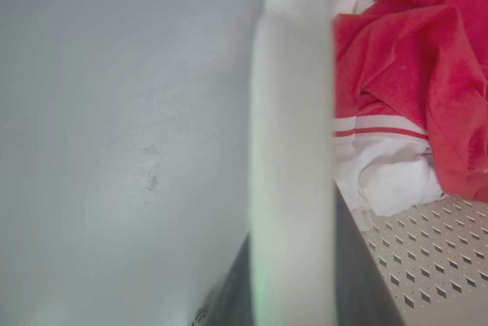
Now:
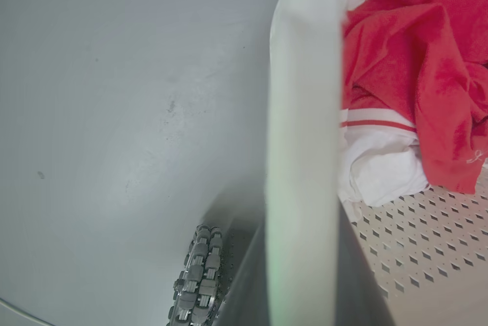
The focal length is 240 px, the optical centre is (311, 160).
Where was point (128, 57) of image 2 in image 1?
[93, 124]
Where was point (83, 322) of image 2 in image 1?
out of view
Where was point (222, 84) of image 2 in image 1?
[223, 151]
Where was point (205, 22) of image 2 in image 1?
[194, 69]
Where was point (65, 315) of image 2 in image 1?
out of view
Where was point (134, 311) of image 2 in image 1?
out of view
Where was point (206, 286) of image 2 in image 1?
out of view
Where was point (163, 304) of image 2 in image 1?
out of view
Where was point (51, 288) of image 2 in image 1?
out of view
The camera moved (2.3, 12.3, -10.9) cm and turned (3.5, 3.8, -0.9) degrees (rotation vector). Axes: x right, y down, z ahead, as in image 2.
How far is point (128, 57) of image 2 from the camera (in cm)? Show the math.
Match in image 1: (93, 124)
Lens distortion: too large to triangulate
Depth by eye ≈ 33.5 cm
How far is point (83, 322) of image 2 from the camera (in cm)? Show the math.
Match in image 1: out of view, so can't triangulate
Depth by eye ≈ 49.1 cm
